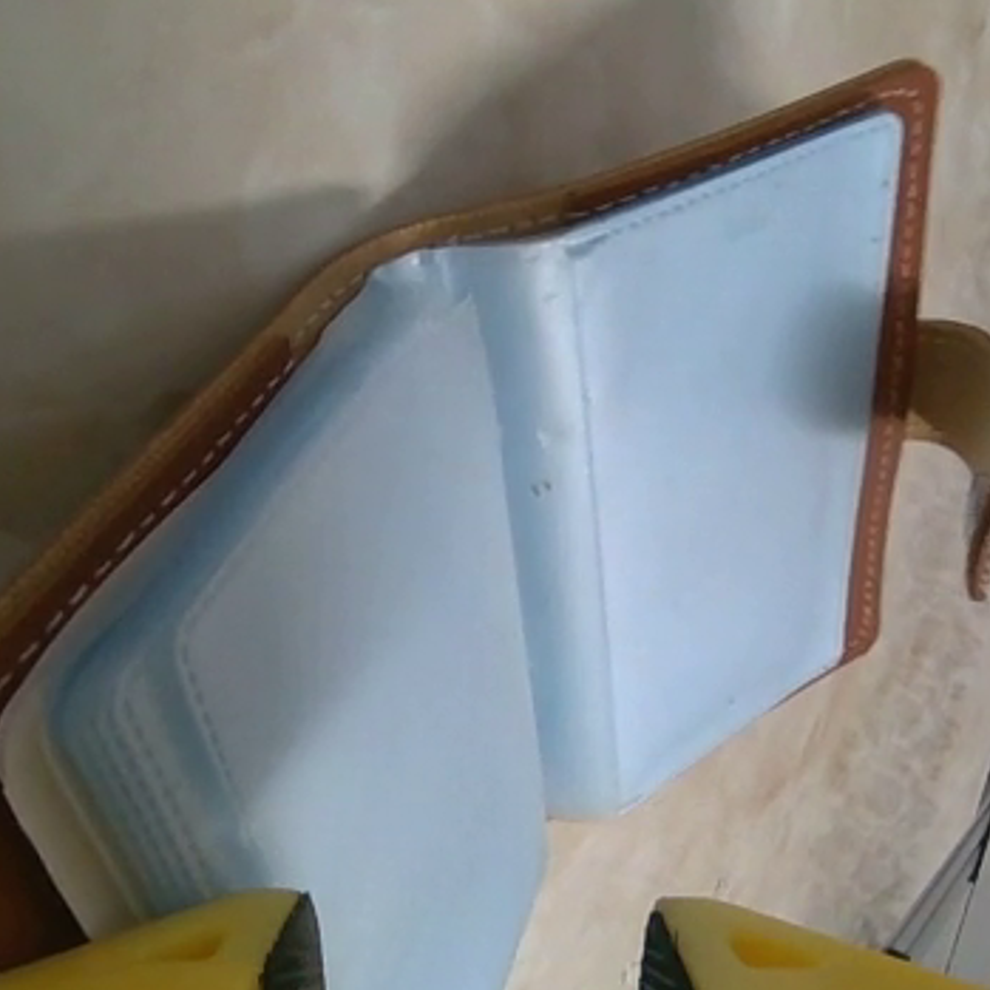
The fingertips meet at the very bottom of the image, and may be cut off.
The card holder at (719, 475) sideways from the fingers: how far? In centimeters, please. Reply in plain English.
Lining my fingers up with the card holder at (719, 475) takes a sideways move of 3 cm right.
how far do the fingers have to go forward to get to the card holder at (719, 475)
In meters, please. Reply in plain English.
The along-axis distance from the fingertips to the card holder at (719, 475) works out to 0.07 m.
